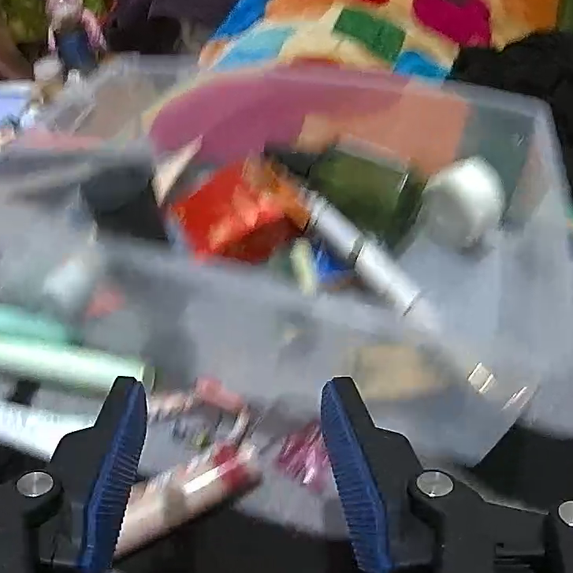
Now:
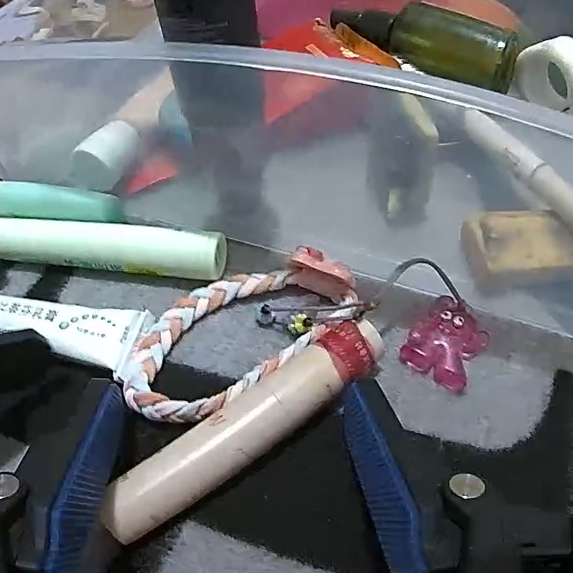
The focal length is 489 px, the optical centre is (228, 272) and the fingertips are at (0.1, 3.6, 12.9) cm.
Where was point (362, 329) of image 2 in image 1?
[245, 449]
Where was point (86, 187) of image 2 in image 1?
[51, 315]
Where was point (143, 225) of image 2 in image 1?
[92, 349]
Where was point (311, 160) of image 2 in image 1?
[227, 298]
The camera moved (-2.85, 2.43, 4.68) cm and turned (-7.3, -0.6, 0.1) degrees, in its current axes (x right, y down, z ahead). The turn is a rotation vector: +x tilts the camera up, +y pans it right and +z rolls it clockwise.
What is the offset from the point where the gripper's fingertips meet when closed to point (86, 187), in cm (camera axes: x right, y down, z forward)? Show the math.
In image 1: (51, 315)
Lens distortion: too large to triangulate
Depth by eye ≈ 17.1 cm
Right of the camera ≈ -5.2 cm
Down from the camera ≈ -3.1 cm
From the fingertips = (right, down, depth) - fingertips = (-5.2, -3.1, 17.1) - (0.1, 3.6, 12.9) = (-5.3, -6.7, 4.2) cm
Between the fingers? no
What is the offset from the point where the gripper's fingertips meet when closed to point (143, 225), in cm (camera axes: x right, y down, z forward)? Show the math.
In image 1: (92, 349)
Lens distortion: too large to triangulate
Depth by eye ≈ 15.8 cm
Right of the camera = (x - centre x) * depth / focal length = (143 - 228) * 15.8 / 489 = -2.7 cm
Down from the camera = (y - centre y) * depth / focal length = (225 - 272) * 15.8 / 489 = -1.5 cm
From the fingertips = (right, down, depth) - fingertips = (-2.7, -1.5, 15.8) - (0.1, 3.6, 12.9) = (-2.8, -5.1, 2.9) cm
Between the fingers? no
